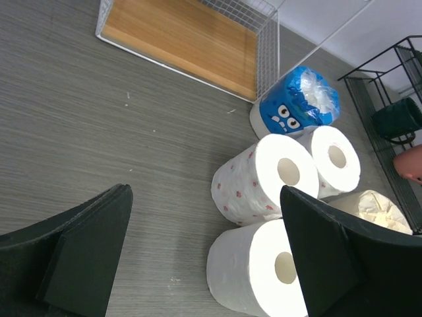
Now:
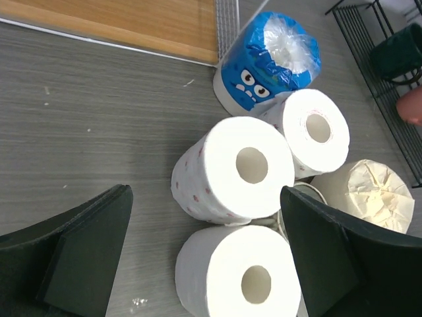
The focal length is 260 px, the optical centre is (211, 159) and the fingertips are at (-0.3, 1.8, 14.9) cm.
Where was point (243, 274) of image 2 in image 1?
[276, 257]
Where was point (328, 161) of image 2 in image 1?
[343, 182]
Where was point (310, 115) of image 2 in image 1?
[331, 146]
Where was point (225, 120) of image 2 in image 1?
[270, 135]
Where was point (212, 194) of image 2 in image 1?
[259, 186]
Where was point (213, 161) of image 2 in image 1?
[261, 162]
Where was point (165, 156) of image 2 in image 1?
[209, 164]
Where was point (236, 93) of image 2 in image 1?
[270, 123]
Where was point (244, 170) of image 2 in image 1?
[283, 174]
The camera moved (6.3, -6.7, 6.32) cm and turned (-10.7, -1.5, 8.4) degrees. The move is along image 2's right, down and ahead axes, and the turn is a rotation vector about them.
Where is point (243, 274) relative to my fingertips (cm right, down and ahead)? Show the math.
Same point in image 1: (276, 257)
Lens distortion: small
Corrected for the turn = (276, 257) rotated by (10.7, 1.5, -8.4) degrees = (290, 195)
Shift in y = 195 − 274 = -79 px
Pixels from centre = 195 − 159 = 36 px
Depth = (focal length × move down − pixels from centre × move ahead) / shift = (260 × (-6.7) − 36 × 6.32) / (-79) = (-1742 − 227.52) / (-79) = -1969.52 / (-79) = 24.9 cm
Right of the camera = (x − centre x) × depth / focal length = (243 − 211) × 24.9 / 260 = 3.1 cm
Down from the camera = (y − centre y) × depth / focal length = (274 − 159) × 24.9 / 260 = 11.0 cm
Offset = (right, down, depth) − fingertips = (3.1, 11.0, 24.9) − (-0.3, 1.8, 14.9) = (3.4, 9.2, 10.0) cm
If I closed now, would that point be between the fingertips? no
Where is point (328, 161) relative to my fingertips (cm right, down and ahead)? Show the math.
Same point in image 1: (343, 182)
Lens distortion: small
Corrected for the turn = (343, 182) rotated by (10.7, 1.5, -8.4) degrees = (351, 113)
Shift in y = 113 − 161 = -48 px
Pixels from centre = 113 − 159 = -46 px
Depth = (focal length × move down − pixels from centre × move ahead) / shift = (260 × (-6.7) − (-46) × 6.32) / (-48) = (-1742 − (-290.72)) / (-48) = -1451.28 / (-48) = 30.2 cm
Right of the camera = (x − centre x) × depth / focal length = (328 − 211) × 30.2 / 260 = 13.6 cm
Down from the camera = (y − centre y) × depth / focal length = (161 − 159) × 30.2 / 260 = 0.2 cm
Offset = (right, down, depth) − fingertips = (13.6, 0.2, 30.2) − (-0.3, 1.8, 14.9) = (13.9, -1.6, 15.3) cm
If I closed now, would that point be between the fingertips? no
